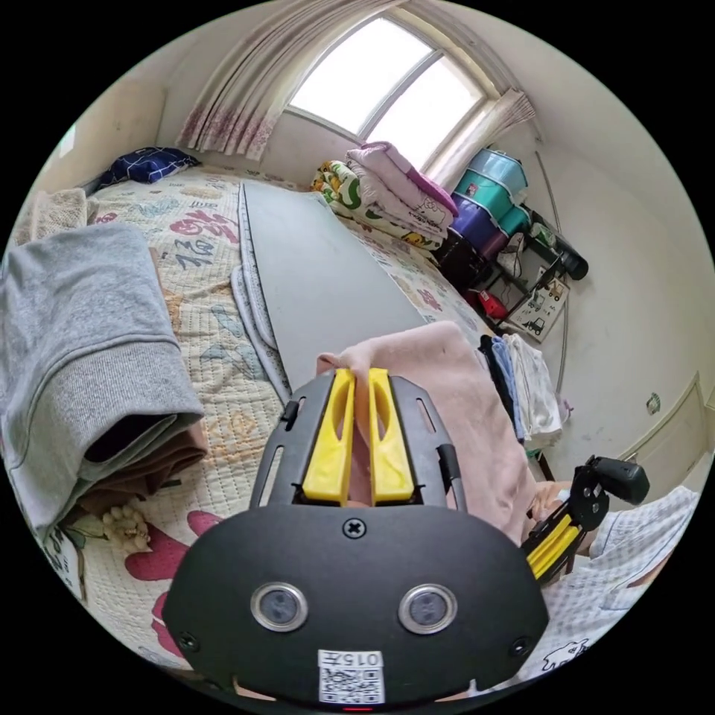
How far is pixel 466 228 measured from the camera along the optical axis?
161.2 centimetres

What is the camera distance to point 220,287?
337 millimetres

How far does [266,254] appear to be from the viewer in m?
0.437

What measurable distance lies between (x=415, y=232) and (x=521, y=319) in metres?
1.592

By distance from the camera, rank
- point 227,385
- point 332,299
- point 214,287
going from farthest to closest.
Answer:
point 332,299, point 214,287, point 227,385

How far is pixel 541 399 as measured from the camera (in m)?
0.594

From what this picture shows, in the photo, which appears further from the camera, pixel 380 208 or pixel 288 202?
pixel 380 208

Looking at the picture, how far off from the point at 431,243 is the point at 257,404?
1.784 meters

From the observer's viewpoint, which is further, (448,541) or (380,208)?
(380,208)

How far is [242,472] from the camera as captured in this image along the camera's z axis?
201 millimetres

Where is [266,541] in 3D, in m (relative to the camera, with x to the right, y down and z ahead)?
(-0.025, 0.047, 0.041)

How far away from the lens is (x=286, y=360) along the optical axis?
0.980 ft

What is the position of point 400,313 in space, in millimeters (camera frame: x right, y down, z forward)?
(121, -151, 598)

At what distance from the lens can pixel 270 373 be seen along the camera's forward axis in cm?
29.3

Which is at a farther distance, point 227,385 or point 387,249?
point 387,249

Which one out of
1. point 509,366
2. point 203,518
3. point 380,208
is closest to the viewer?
point 203,518

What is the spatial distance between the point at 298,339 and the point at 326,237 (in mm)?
584

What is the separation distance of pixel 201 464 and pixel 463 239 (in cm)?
231.8

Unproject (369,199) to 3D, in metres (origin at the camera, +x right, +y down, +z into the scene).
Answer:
(0.062, -0.973, 1.001)

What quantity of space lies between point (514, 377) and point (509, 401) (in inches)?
3.53

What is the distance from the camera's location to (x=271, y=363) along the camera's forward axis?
0.303 metres

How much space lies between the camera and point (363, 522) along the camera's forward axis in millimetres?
48

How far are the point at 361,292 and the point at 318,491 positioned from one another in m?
0.549
